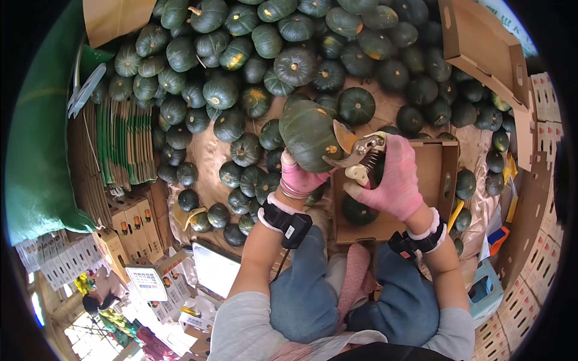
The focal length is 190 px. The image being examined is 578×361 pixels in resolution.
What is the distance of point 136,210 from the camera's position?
0.567 meters

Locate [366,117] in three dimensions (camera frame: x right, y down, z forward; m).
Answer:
(0.214, -0.172, 0.432)

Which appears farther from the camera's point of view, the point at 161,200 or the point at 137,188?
the point at 161,200

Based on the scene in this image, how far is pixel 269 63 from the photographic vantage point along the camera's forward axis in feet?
1.459

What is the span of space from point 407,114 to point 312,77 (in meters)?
0.275

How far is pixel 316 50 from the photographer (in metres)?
0.417

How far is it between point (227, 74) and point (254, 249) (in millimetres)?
494

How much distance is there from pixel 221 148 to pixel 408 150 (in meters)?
0.570

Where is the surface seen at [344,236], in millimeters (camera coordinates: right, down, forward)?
(173, 155, 501)

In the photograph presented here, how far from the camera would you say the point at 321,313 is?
0.228 metres

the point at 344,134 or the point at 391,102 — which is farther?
the point at 391,102

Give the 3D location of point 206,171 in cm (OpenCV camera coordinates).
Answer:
(-30.2, -4.5, 66.1)

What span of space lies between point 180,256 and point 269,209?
663mm

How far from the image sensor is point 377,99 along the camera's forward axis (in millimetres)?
449

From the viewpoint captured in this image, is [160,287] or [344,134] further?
[160,287]

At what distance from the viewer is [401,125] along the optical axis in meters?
0.416

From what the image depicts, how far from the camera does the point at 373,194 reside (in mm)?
249

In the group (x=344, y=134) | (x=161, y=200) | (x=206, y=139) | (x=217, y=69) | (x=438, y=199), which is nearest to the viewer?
(x=344, y=134)

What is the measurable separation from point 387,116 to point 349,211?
0.977 ft

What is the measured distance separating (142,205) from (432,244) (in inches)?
36.62

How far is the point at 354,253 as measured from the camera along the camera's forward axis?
0.475 metres

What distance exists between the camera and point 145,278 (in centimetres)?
47.4

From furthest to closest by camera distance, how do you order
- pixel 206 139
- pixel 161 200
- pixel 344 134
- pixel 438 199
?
1. pixel 161 200
2. pixel 206 139
3. pixel 438 199
4. pixel 344 134
